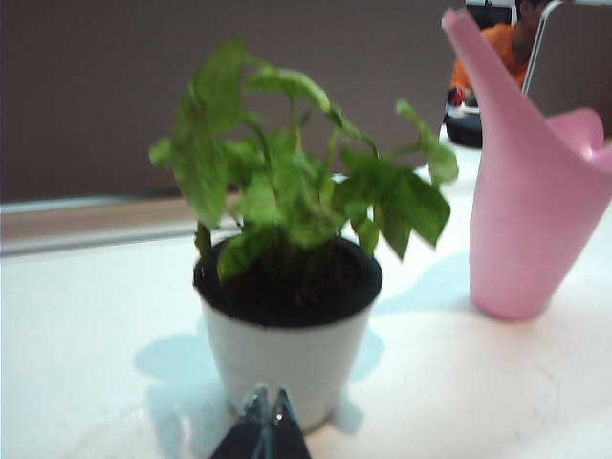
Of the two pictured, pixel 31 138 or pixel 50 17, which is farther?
pixel 31 138

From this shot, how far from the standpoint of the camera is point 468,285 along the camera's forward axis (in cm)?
53.7

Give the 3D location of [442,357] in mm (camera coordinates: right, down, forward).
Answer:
(123, 122, 419)

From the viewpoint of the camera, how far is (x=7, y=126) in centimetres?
56.9

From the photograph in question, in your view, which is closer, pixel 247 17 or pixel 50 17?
pixel 50 17

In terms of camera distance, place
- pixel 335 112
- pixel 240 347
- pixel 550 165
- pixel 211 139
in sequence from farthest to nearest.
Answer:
pixel 550 165 → pixel 335 112 → pixel 240 347 → pixel 211 139

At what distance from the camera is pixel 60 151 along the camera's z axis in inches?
24.03

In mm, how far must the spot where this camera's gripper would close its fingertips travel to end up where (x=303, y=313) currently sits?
168

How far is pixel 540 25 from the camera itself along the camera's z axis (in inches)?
33.06

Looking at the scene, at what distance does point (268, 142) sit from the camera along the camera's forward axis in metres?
0.272

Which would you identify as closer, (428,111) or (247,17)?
(247,17)

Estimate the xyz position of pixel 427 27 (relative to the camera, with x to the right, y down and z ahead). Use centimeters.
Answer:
(19.4, -34.6, 74.3)

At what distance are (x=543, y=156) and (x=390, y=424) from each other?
0.253m

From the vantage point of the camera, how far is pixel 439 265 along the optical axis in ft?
1.886

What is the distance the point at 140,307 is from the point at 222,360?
199 mm

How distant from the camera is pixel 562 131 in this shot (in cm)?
48.1

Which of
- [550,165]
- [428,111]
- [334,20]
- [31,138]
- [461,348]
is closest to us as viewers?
[550,165]

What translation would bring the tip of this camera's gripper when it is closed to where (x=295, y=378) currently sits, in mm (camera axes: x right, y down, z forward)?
(-3, 58, 187)

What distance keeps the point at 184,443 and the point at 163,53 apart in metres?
0.501

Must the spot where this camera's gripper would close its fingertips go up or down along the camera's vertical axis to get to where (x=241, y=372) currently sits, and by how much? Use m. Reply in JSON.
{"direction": "down", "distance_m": 0.056}

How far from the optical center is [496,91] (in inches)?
13.14

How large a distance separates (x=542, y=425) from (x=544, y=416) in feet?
0.036

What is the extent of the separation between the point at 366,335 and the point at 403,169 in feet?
0.787

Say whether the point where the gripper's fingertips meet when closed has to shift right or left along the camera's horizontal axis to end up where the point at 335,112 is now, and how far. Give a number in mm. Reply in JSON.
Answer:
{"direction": "right", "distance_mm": 23}

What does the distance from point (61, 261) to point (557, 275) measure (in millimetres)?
557

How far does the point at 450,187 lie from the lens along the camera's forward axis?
33.44 inches

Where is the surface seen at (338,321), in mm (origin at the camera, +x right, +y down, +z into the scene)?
(15, 55, 261)
